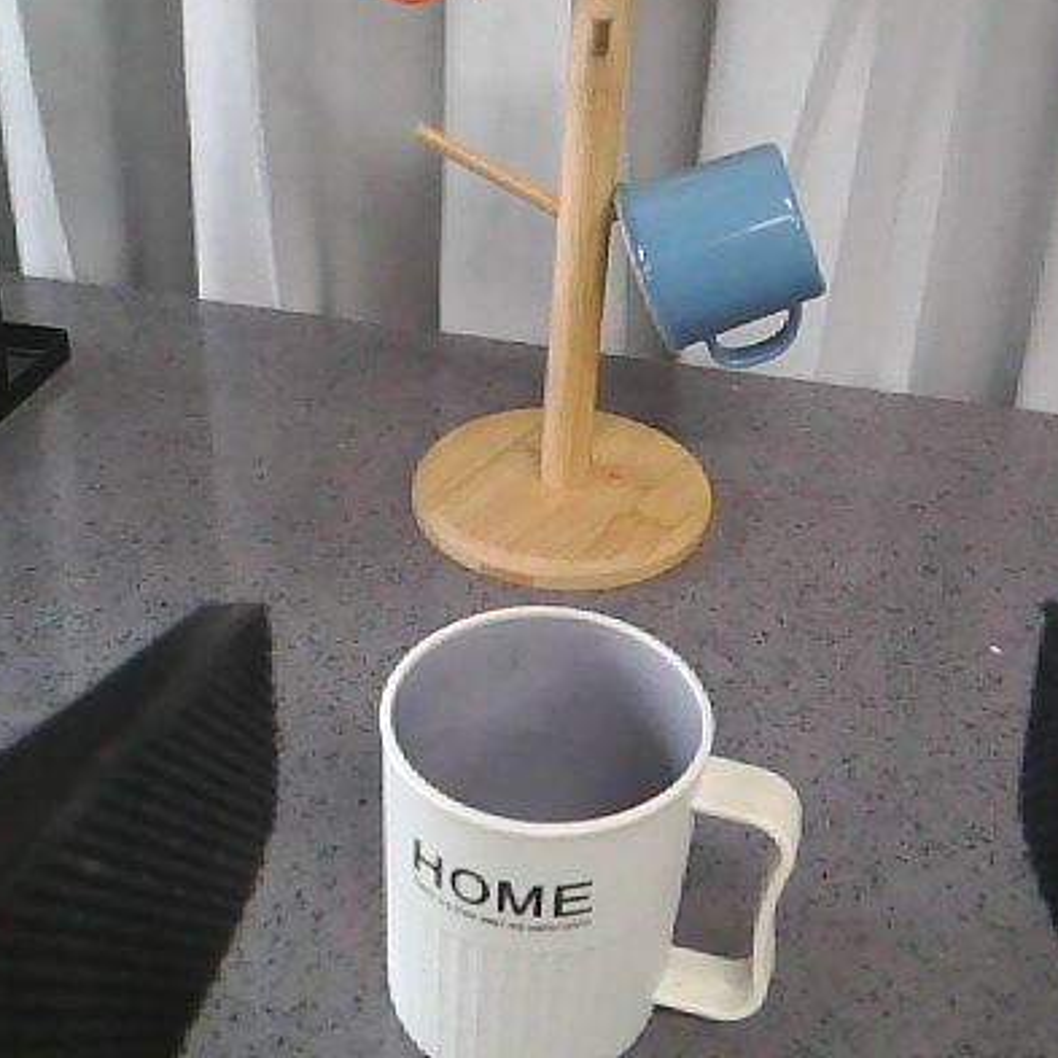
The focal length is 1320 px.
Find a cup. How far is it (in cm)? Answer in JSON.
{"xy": [555, 773], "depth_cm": 39.3}
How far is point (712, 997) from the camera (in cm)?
36.3
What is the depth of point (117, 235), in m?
0.762
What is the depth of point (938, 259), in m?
0.688
